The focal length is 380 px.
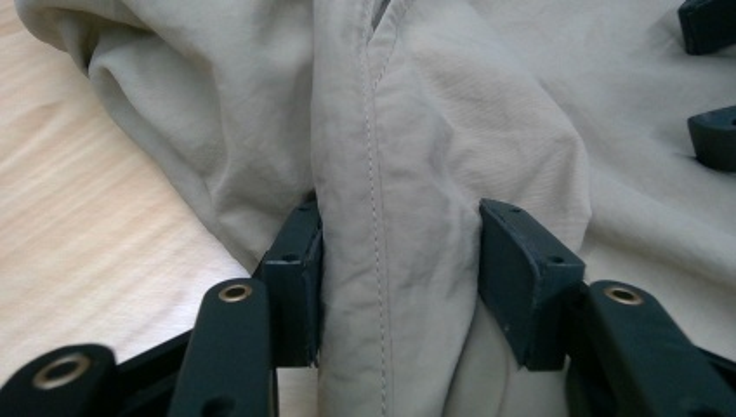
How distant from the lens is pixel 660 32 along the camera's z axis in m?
0.140

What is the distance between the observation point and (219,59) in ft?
0.340

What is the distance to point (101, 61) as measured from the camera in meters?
0.127

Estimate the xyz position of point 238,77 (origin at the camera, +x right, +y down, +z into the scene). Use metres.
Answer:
(-0.035, -0.036, 0.102)

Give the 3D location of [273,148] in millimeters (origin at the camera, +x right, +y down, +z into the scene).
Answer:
(-25, -16, 99)

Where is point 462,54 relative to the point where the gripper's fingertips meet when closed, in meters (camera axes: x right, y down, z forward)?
(0.020, -0.056, 0.005)

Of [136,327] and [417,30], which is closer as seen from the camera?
[136,327]

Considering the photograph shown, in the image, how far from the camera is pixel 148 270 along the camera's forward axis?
0.113m

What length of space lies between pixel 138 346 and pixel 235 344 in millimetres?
66

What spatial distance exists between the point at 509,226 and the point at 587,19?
11.9cm

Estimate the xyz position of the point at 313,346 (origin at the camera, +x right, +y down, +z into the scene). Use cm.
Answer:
(-1.1, 2.8, 7.6)

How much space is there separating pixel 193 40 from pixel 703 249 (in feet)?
0.476

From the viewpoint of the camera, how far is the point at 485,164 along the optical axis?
0.335 ft

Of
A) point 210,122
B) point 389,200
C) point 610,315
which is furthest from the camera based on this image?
point 210,122

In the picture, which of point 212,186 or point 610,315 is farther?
point 212,186

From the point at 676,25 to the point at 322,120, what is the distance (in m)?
0.147

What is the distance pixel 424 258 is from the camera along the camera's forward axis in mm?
86

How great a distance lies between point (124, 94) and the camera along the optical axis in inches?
4.85

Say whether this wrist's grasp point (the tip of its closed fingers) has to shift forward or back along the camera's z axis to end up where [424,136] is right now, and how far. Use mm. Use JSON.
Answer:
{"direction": "back", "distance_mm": 18}

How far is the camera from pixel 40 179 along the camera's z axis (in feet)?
0.417

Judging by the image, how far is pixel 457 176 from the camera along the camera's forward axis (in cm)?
10.1

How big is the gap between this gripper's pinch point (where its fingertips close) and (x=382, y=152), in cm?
3.1

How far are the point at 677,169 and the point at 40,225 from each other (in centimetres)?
19.5

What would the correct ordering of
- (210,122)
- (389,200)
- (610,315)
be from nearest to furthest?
(610,315) < (389,200) < (210,122)

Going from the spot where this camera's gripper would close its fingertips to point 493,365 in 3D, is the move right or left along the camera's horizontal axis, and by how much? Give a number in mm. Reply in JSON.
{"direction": "right", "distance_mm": 18}

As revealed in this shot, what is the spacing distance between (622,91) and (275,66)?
114mm

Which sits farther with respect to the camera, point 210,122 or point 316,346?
point 210,122
